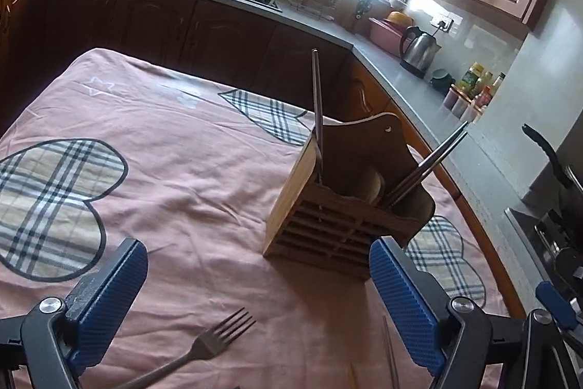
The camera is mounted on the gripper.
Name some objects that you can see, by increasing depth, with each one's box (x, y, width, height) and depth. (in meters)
1. wooden utensil holder: [263, 113, 172, 166], 0.307 m
2. chopstick: [381, 122, 88, 86], 0.335 m
3. seasoning bottle: [474, 86, 19, 21], 1.037 m
4. seasoning bottle: [458, 62, 27, 32], 1.182 m
5. electric kettle: [399, 26, 42, 52], 1.370 m
6. pink plastic container: [369, 18, 35, 39], 1.562 m

